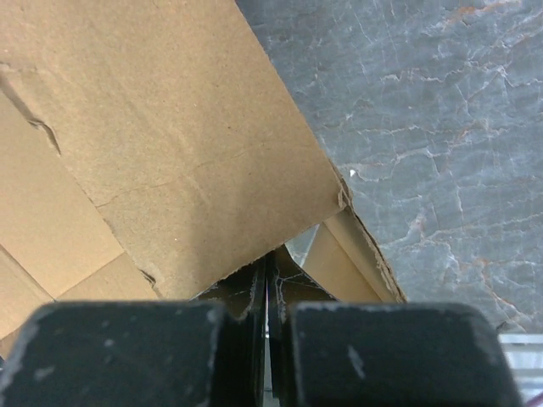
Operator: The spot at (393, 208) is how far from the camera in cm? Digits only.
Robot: 28.1
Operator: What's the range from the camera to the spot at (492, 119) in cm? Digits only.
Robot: 26.5
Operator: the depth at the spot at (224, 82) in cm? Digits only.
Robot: 9.5
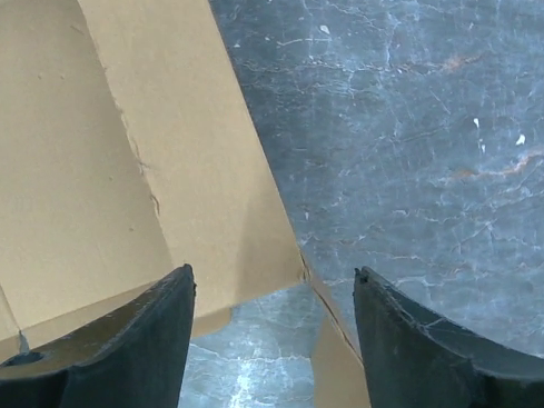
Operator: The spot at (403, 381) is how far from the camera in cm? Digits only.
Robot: 8.9
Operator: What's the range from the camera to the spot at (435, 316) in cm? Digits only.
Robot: 9.8
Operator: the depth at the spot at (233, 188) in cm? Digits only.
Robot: 20.8
